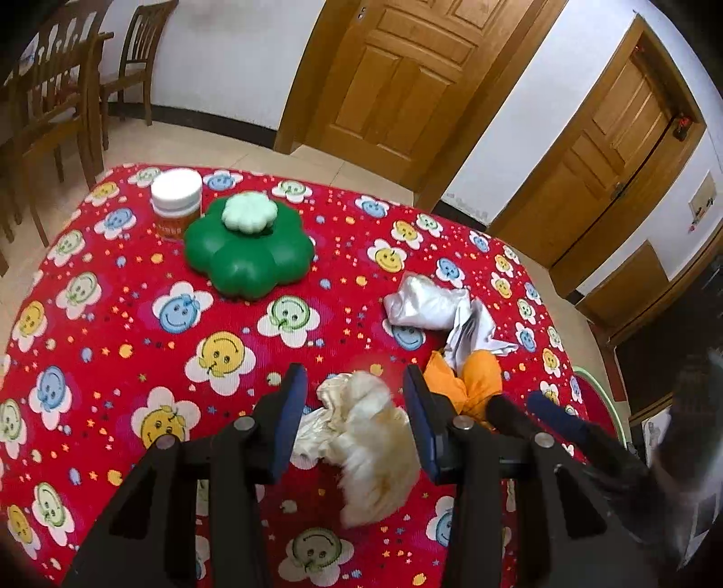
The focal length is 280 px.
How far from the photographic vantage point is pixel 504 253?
14.45 inches

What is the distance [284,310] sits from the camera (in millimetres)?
180

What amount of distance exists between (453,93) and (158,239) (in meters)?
1.580

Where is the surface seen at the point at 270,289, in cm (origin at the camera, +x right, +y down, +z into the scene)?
(-5.8, -0.7, 17.7)

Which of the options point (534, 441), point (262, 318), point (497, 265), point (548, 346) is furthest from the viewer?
point (497, 265)

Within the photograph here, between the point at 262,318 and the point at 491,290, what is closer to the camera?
the point at 262,318

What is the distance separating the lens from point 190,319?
0.150 metres

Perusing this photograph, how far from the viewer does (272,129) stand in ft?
4.204

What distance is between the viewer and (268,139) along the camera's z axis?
52.51 inches

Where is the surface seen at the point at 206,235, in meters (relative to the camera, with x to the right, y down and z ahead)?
(-0.101, -0.043, 0.161)

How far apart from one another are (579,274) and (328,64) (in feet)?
7.234

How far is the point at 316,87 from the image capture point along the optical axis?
3.899 ft

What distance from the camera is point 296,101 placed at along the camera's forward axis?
114.6 cm

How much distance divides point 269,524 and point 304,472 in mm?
36

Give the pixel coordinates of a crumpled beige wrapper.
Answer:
[366, 434]

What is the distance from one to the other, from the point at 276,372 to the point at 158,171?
24.3 cm

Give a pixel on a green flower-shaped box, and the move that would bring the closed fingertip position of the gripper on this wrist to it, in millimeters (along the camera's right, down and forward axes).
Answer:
(249, 249), offset (-71, -67, 38)

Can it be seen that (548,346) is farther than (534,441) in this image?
Yes

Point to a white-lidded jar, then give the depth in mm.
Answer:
[176,204], 154 mm

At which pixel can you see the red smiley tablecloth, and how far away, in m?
(136, 344), 0.124 m

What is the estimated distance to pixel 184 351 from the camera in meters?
0.136
